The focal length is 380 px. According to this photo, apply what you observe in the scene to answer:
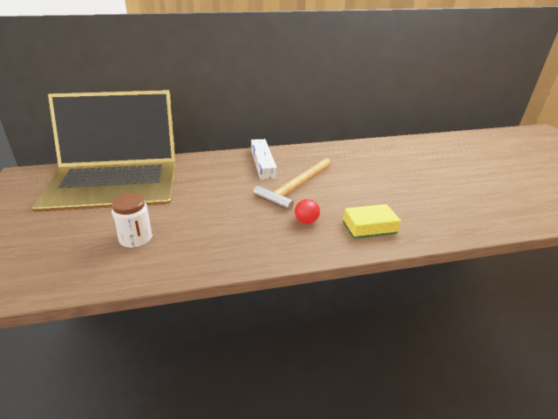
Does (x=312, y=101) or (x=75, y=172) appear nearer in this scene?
(x=75, y=172)

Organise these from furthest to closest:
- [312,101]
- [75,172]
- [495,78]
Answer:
1. [495,78]
2. [312,101]
3. [75,172]

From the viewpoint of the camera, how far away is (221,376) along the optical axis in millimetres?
1309

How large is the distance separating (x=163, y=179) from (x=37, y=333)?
3.040 feet

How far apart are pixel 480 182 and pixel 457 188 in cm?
8.5

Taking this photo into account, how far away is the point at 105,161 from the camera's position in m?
1.077

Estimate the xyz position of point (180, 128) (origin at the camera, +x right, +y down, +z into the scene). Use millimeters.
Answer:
(-339, -275, 1263)

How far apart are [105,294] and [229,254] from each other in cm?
25.1

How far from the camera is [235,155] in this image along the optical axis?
1186mm

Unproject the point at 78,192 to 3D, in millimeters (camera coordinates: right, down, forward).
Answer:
(-520, -44, 944)

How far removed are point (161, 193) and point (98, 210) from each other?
0.157m

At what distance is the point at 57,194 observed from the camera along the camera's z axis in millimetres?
933

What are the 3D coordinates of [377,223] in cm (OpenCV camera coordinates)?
(21.3, 3.0, 84.3)

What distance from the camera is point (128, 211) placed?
0.738 metres

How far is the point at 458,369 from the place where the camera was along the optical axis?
139.3 cm

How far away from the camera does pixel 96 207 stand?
90.6 cm

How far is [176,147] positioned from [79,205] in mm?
468

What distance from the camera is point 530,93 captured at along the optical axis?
5.147 feet

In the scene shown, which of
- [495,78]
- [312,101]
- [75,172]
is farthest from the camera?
[495,78]

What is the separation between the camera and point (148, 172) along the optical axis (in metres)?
1.047

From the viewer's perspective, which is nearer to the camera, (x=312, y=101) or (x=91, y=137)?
(x=91, y=137)

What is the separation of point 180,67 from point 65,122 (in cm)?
37.9
